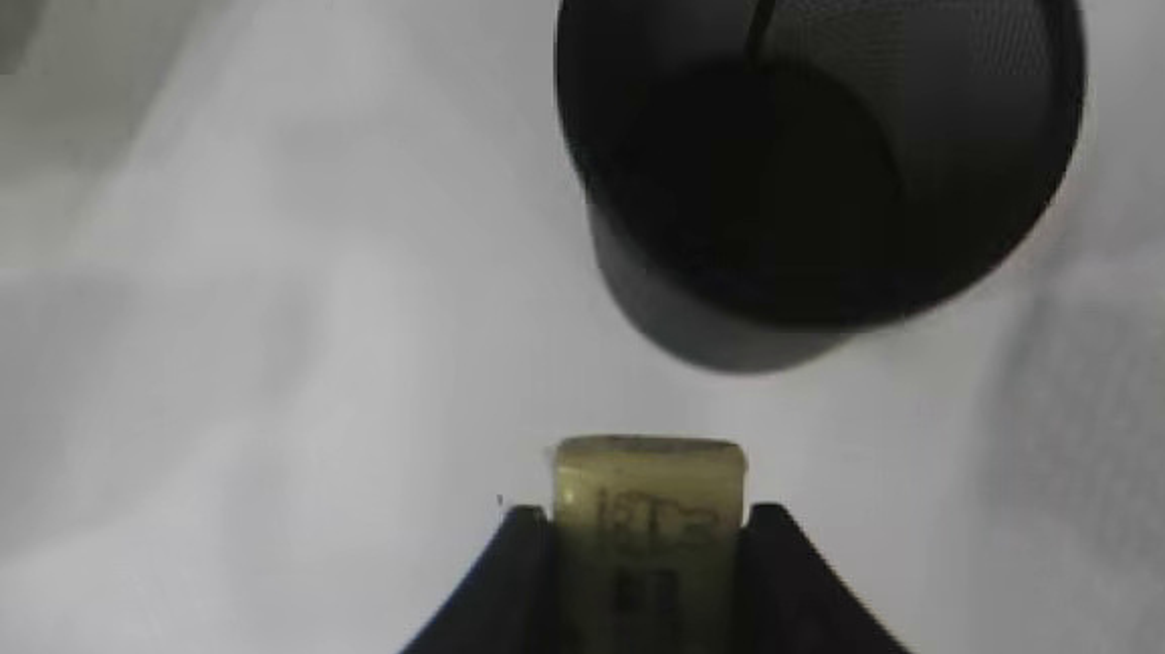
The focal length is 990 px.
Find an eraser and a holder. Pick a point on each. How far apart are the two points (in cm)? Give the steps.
Eraser: pixel (647, 590), depth ≈ 10.7 cm
Holder: pixel (820, 103), depth ≈ 24.4 cm
Difference across the image ≈ 9.4 cm
Depth difference = 24.4 − 10.7 = 13.7 cm
Straight-line distance = √(difference across the image² + depth difference²) = √(9.4² + 13.7²) = 16.6 cm
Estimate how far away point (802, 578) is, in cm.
9.7
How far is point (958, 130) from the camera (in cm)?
19.8
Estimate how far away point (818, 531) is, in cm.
24.4
